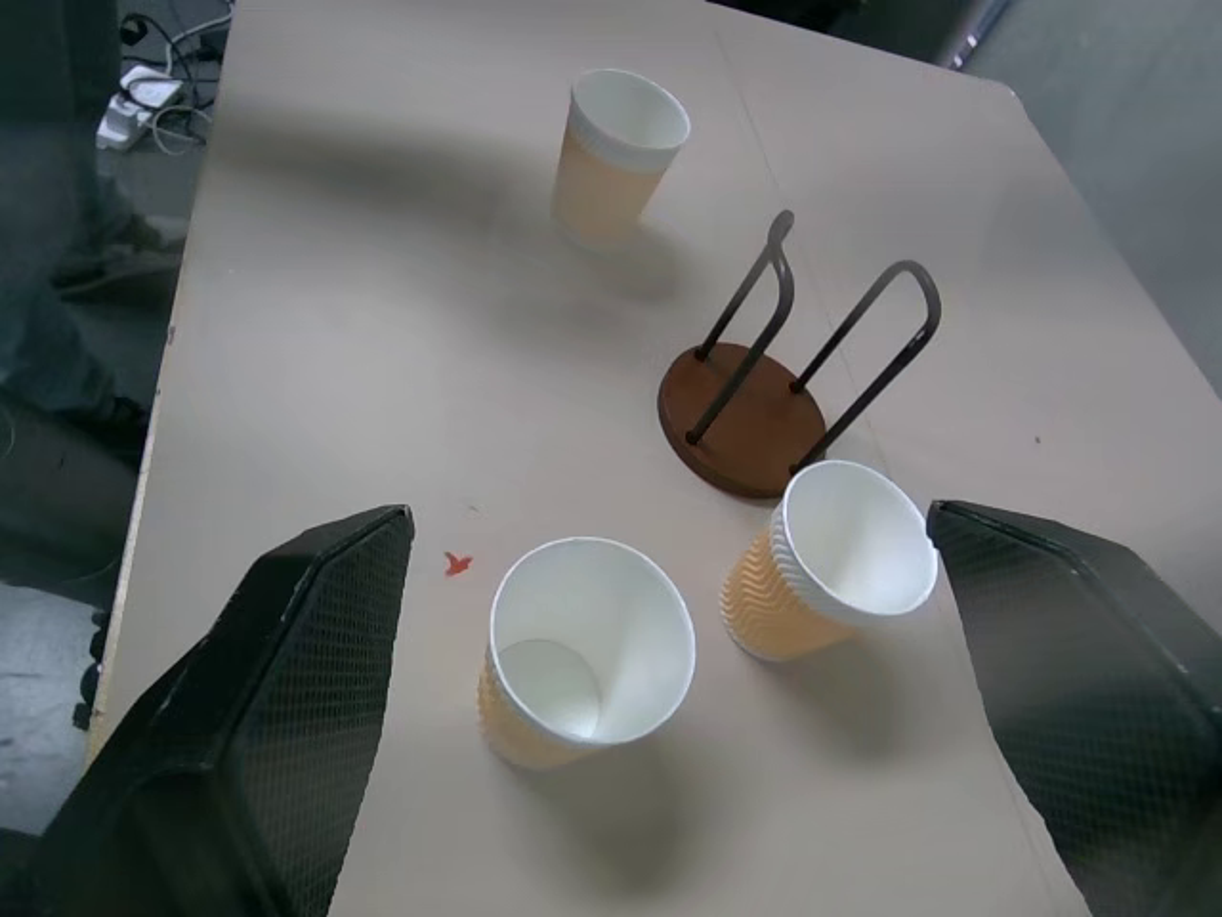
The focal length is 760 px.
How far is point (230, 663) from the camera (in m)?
0.064
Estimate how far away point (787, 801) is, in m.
0.335
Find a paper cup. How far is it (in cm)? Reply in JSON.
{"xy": [842, 562], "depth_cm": 35.2}
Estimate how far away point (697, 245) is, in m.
0.519
